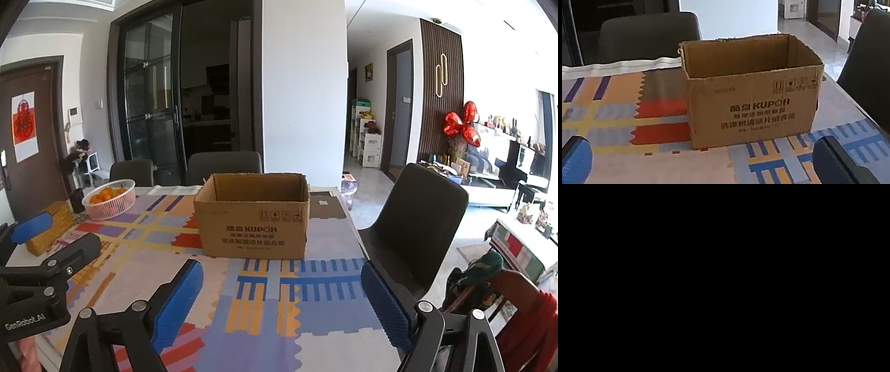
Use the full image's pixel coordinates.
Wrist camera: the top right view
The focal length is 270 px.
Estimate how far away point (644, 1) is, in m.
1.752
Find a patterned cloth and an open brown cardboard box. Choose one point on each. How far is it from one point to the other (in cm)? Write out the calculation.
Patterned cloth: at (662, 183), depth ~ 39.7 cm
Open brown cardboard box: at (751, 90), depth ~ 41.6 cm
Offset across the image ~ 20.6 cm
Depth offset = 41.6 - 39.7 = 1.9 cm
Straight-line distance = sqrt(offset across the image**2 + depth offset**2) = sqrt(20.6**2 + 1.9**2) = 20.7 cm
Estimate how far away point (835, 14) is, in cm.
332.4
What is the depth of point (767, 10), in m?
1.607
